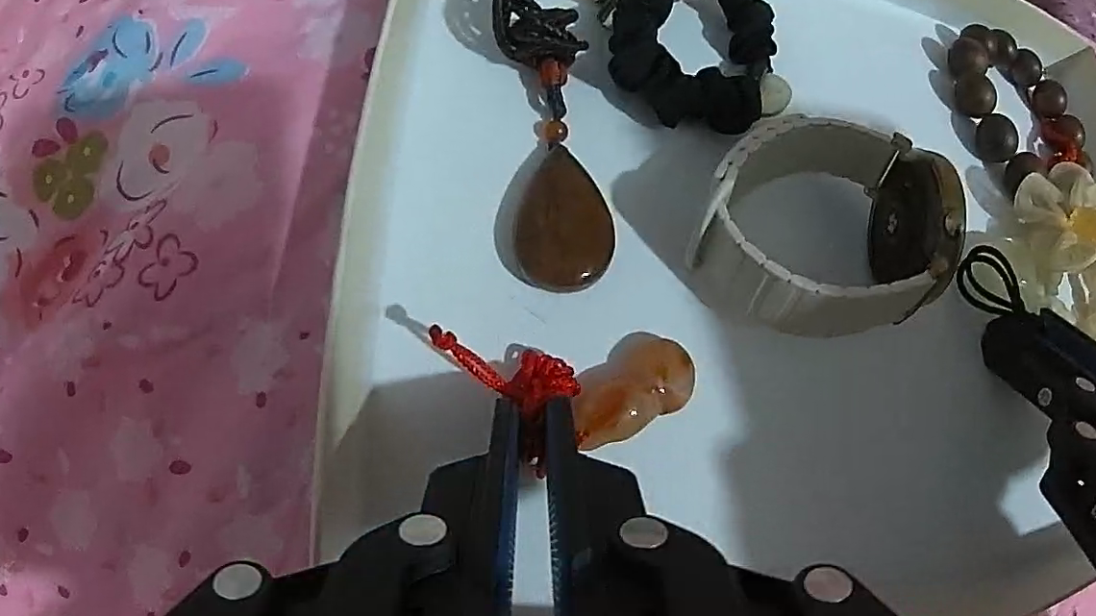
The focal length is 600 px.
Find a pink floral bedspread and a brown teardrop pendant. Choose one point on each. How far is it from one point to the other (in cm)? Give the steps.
Pink floral bedspread: at (52, 259), depth: about 12.4 cm
Brown teardrop pendant: at (565, 234), depth: about 14.1 cm
Gap across the image: about 14.0 cm
Depth gap = 14.1 - 12.4 = 1.7 cm
Straight-line distance = sqrt(gap across the image^2 + depth gap^2) = sqrt(14.0^2 + 1.7^2) = 14.1 cm
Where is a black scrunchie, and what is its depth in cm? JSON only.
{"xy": [714, 99], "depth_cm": 15.7}
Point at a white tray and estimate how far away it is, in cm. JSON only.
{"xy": [880, 455], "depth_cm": 14.2}
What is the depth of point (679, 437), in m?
0.14
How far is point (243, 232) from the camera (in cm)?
14.0
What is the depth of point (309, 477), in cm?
12.5
